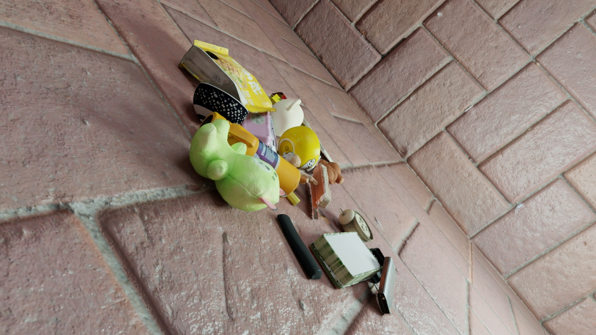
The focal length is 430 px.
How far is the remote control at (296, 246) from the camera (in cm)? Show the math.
Edges: (280, 214), (317, 279)
Real size across the view ≈ 15.0 cm
Apparent size = √((317 - 280)² + (279 - 214)²) = 75 px
Distance from the camera = focal length × real size / apparent size = 430 × 15.0 / 75 = 86.0 cm
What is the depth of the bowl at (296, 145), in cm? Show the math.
Edges: (301, 125), (301, 169)
Real size across the view ≈ 11.5 cm
Apparent size = 169 - 125 = 44 px
Distance from the camera = focal length × real size / apparent size = 430 × 11.5 / 44 = 112.4 cm
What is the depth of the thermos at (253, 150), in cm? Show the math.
Edges: (210, 113), (296, 187)
Real size across the view ≈ 23.7 cm
Apparent size = √((296 - 210)² + (187 - 113)²) = 113 px
Distance from the camera = focal length × real size / apparent size = 430 × 23.7 / 113 = 90.2 cm
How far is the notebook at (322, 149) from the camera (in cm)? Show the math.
Edges: (303, 121), (329, 162)
Real size across the view ≈ 15.9 cm
Apparent size = √((329 - 303)² + (162 - 121)²) = 49 px
Distance from the camera = focal length × real size / apparent size = 430 × 15.9 / 49 = 139.5 cm
